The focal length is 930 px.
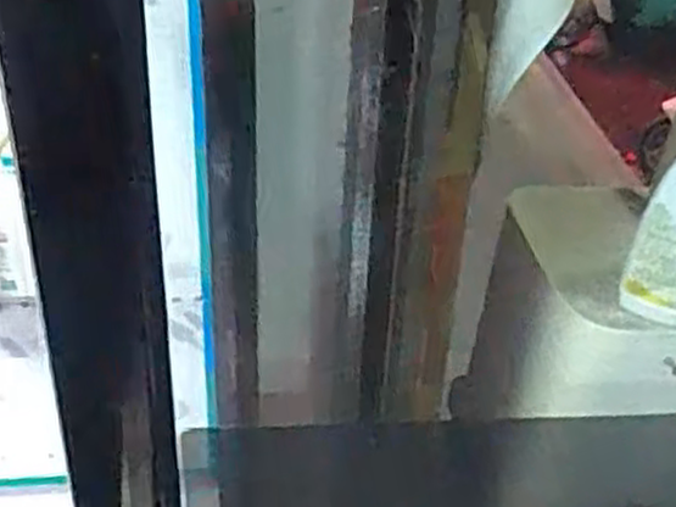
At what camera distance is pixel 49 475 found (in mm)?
982

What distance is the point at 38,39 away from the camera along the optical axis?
1.966 feet

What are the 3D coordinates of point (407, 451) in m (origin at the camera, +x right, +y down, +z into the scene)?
(0.085, 0.241, 1.132)

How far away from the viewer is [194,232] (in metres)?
0.846

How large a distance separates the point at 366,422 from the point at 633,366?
308 mm

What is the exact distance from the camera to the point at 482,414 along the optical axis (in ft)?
3.743

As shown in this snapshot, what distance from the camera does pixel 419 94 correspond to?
0.780 meters

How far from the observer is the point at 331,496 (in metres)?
1.150

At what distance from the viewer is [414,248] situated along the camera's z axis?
936 millimetres

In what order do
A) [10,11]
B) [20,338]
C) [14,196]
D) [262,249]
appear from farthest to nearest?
[262,249] → [20,338] → [14,196] → [10,11]

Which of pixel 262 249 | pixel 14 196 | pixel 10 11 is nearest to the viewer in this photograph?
pixel 10 11

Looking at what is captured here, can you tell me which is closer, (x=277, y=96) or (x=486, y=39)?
(x=486, y=39)

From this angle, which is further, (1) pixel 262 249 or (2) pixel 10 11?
(1) pixel 262 249

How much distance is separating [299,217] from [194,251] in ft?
0.558

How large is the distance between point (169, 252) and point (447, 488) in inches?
21.51

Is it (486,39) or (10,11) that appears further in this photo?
(486,39)

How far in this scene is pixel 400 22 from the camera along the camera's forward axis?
28.74 inches

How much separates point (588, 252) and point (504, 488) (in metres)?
0.330

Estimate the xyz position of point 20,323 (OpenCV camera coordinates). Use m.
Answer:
(-0.294, 0.065, 0.862)

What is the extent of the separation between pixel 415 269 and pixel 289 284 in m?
0.141

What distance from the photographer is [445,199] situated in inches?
35.09

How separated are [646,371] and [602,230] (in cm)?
17.8

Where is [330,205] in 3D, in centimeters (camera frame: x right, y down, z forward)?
(-0.8, -5.2, 99.8)
